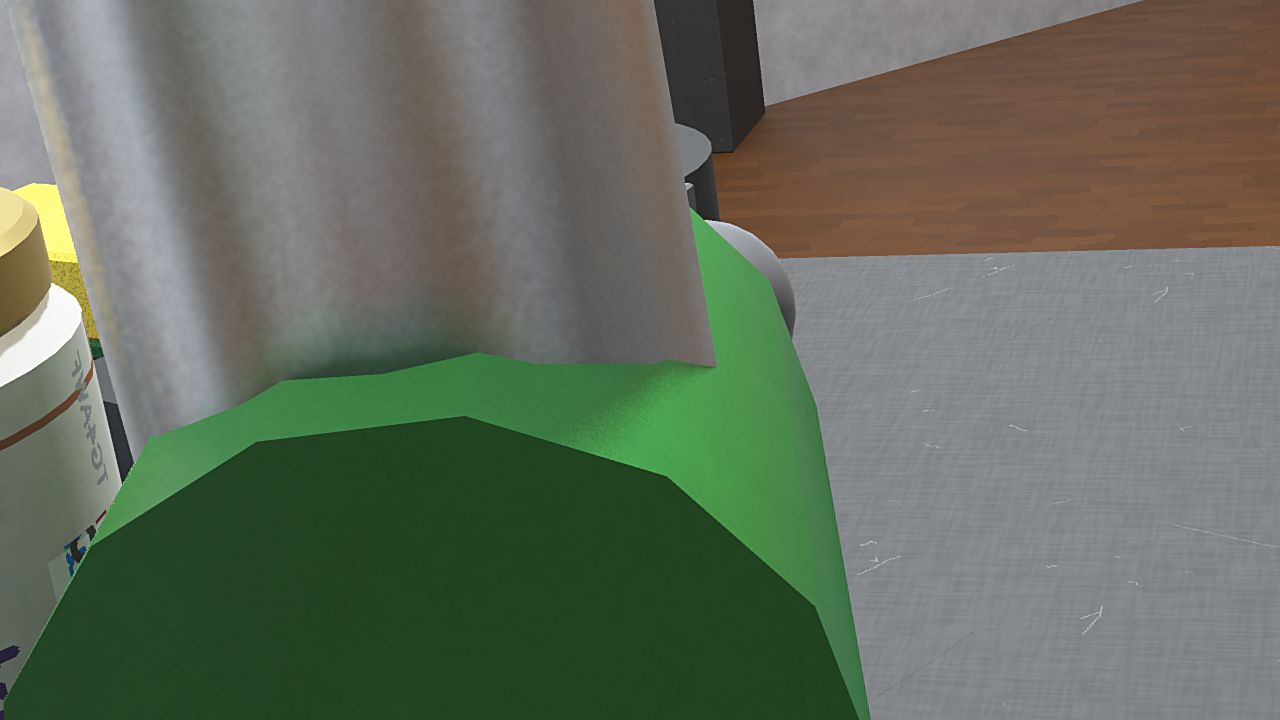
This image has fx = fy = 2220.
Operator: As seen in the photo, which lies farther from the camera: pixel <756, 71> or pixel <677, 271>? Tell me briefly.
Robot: Of the two, pixel <756, 71> and pixel <677, 271>, the farther is pixel <756, 71>.
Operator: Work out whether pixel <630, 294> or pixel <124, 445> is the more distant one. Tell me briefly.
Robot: In this photo, of pixel <630, 294> and pixel <124, 445>, the more distant one is pixel <124, 445>.
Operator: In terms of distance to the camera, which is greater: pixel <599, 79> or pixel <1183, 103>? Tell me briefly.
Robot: Between pixel <599, 79> and pixel <1183, 103>, the one lying at greater depth is pixel <1183, 103>.
